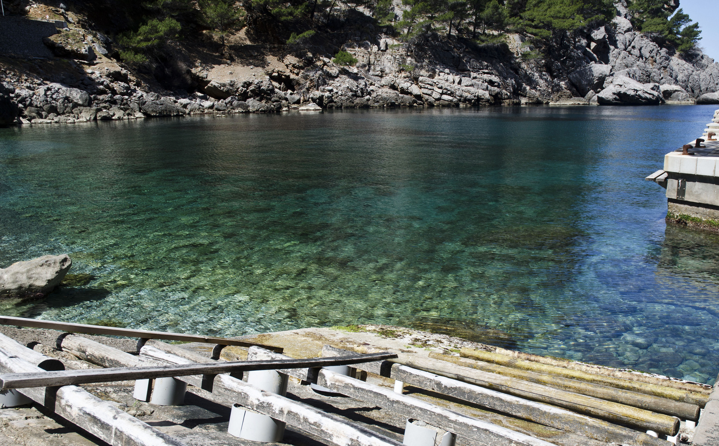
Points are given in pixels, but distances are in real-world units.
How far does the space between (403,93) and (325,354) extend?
227 ft

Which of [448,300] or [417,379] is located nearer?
[417,379]

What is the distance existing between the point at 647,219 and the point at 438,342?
30.9 feet

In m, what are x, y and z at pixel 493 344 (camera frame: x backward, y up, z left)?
(-6.41, -1.64, -1.80)

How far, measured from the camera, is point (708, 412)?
3.09 m

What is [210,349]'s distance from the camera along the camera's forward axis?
5.00m

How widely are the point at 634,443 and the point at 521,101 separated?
82.6 m

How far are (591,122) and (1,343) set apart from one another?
48.4 meters

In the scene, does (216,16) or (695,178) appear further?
(216,16)

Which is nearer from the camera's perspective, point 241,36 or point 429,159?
point 429,159

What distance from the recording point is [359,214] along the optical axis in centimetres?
1275

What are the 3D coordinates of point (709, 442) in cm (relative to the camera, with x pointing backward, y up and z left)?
(-274, -126, -201)

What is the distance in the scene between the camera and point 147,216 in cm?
1238

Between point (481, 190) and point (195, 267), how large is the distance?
10109mm

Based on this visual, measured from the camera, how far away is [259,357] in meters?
3.78

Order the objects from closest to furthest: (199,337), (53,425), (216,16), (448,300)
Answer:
(53,425)
(199,337)
(448,300)
(216,16)

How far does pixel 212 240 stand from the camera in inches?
414

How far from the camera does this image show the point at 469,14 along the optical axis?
78312mm

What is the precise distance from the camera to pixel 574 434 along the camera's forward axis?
3.13 m

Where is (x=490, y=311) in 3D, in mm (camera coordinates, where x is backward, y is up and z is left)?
(-7410, -1380, -2039)

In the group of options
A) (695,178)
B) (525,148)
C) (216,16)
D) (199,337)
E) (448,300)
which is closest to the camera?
(199,337)

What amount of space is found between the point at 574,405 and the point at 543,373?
28.6 inches

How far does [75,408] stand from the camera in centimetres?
246
